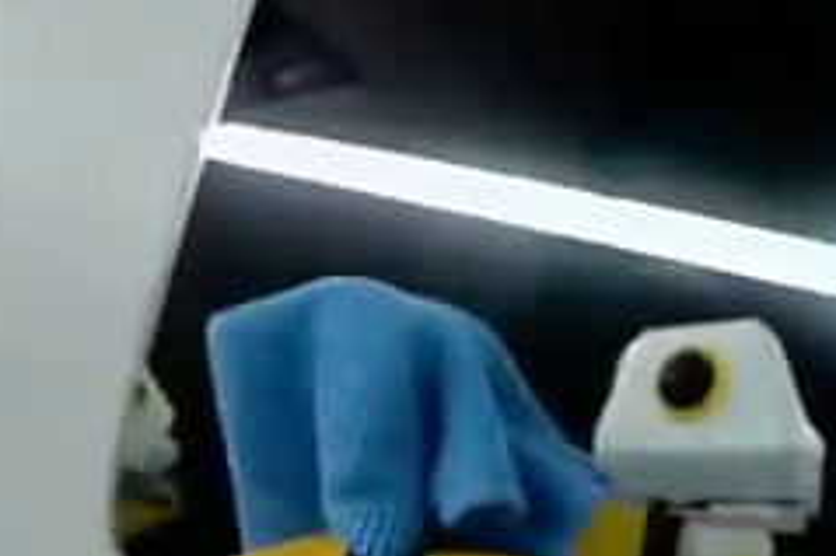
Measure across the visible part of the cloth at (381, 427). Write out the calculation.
Physical size: about 5.3 cm
Endpoints: (228, 447), (540, 408)
Size in the image = sqrt((540 - 228)^2 + (447 - 408)^2) = 314 px
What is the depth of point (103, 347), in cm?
17.9
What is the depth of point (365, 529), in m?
0.10
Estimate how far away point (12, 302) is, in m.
0.20
